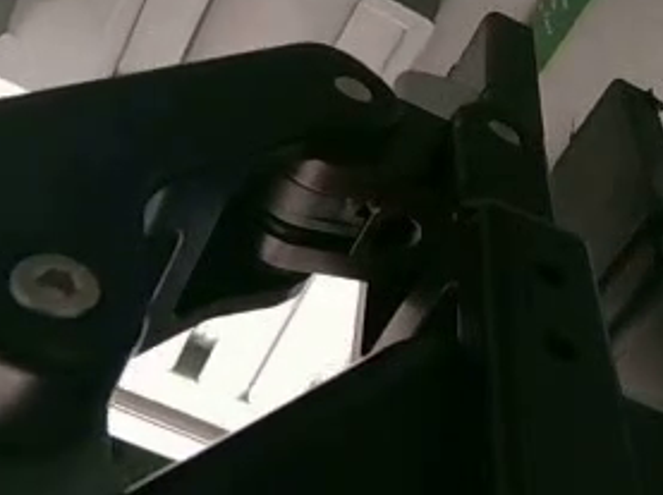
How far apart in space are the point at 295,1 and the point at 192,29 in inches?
0.97

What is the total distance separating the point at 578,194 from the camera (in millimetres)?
146

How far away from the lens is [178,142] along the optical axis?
0.096m

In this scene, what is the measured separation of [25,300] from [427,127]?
0.191ft

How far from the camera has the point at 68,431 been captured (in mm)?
76

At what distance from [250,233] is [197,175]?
18 mm

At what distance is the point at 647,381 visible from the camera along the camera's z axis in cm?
11.3

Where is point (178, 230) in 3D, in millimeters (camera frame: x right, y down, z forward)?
(-14, -2, 96)

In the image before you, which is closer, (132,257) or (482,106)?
(132,257)

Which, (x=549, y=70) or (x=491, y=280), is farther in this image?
(x=549, y=70)

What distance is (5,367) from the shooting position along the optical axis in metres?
0.071

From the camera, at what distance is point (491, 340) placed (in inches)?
3.22

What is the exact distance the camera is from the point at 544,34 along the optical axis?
0.679 feet

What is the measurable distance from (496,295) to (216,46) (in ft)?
0.529

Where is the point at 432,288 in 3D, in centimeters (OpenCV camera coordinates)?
(1.1, 0.4, 10.6)

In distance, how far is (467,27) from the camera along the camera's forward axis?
219 mm

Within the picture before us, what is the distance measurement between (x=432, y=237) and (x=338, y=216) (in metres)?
0.011

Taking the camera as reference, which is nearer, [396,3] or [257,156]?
[257,156]

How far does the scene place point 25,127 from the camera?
91 mm

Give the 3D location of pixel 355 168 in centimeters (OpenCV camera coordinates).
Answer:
(0.3, -0.9, 10.8)

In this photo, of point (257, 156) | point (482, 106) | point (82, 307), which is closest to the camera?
point (82, 307)

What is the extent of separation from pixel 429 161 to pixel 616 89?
0.051 metres

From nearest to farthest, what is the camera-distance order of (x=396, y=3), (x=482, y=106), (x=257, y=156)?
(x=257, y=156), (x=482, y=106), (x=396, y=3)
